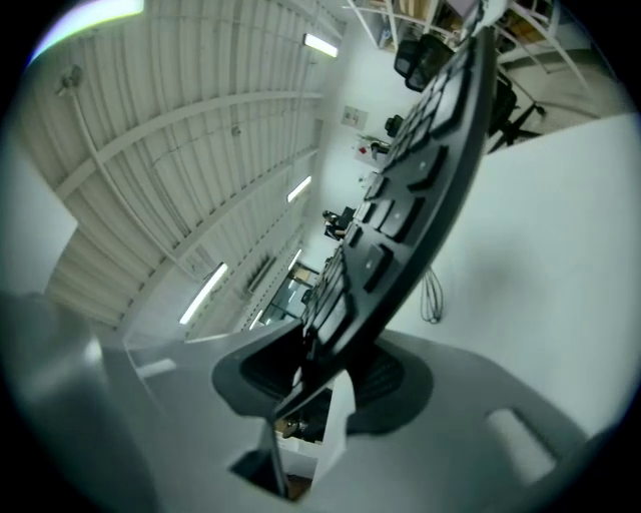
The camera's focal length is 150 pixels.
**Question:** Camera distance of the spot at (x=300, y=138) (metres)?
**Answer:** 3.167 m

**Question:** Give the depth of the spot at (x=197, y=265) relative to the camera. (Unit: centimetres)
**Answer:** 210.3 cm

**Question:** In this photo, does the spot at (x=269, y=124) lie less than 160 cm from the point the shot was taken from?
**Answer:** No

